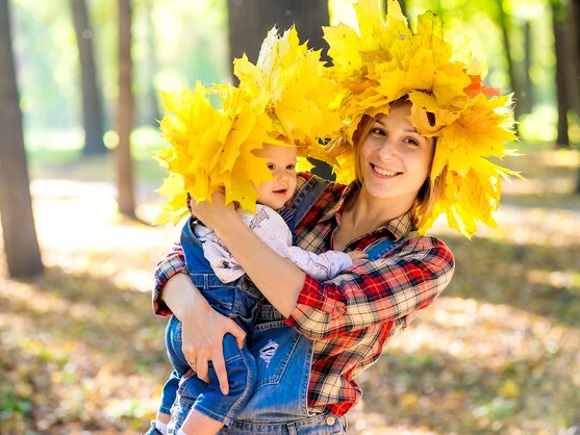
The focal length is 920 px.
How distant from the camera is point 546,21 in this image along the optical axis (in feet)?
137

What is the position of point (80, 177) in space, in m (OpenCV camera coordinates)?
(-5.40, -1.03, 23.78)

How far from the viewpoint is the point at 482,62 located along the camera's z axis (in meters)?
3.13

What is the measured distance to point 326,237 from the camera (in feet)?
10.6

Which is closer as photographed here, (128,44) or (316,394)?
(316,394)

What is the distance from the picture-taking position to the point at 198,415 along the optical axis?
2832 millimetres

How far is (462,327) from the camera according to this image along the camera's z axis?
9.39 meters

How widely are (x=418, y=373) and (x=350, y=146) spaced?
517cm

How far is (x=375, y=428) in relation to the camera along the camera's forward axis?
683 centimetres

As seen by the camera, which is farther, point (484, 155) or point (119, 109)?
point (119, 109)

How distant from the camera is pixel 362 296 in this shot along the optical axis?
2.82 m

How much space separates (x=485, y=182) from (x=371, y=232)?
16.4 inches

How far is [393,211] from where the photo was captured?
3196 mm

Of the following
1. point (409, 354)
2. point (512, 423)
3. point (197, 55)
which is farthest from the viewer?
point (197, 55)

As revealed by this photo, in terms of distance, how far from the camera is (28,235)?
1103cm

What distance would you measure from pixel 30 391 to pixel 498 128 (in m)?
4.80

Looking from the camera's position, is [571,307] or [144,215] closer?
[571,307]

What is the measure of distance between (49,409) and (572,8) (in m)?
12.4

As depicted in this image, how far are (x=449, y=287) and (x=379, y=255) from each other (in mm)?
8030

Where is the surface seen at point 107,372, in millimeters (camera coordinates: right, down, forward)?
(-1519, 1289, 7683)

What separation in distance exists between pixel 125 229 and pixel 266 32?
32.0 feet

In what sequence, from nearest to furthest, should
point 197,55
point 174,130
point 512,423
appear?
point 174,130
point 512,423
point 197,55

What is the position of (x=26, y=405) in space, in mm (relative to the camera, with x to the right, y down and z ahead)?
(-1840, 1312, 6436)
